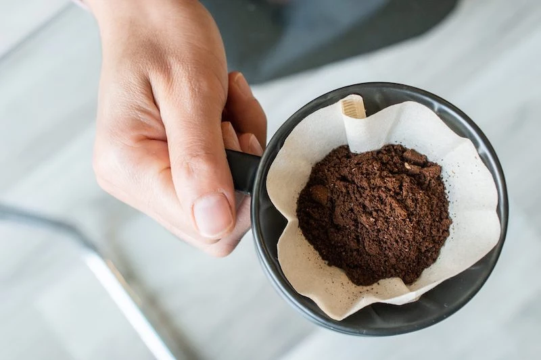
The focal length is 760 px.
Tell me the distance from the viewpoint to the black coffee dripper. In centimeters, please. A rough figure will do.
about 35 centimeters
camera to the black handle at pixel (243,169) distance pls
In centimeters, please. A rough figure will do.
about 35 centimeters
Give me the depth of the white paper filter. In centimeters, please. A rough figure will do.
about 35 centimeters
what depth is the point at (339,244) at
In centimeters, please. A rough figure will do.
about 35 centimeters
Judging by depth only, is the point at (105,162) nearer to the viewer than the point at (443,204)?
nope
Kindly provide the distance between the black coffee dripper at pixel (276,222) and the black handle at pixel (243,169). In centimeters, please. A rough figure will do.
about 3 centimeters
